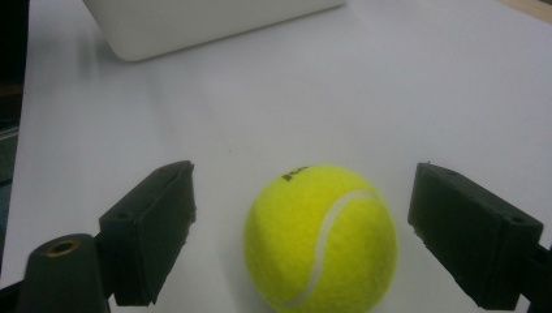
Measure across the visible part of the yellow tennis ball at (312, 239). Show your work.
Physical size: about 5.8 cm
Edges: (244, 239), (395, 239)
Size in pixels = 395 - 244 = 151 px
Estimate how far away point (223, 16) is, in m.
0.275
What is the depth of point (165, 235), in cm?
7.4
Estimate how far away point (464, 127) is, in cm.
21.4
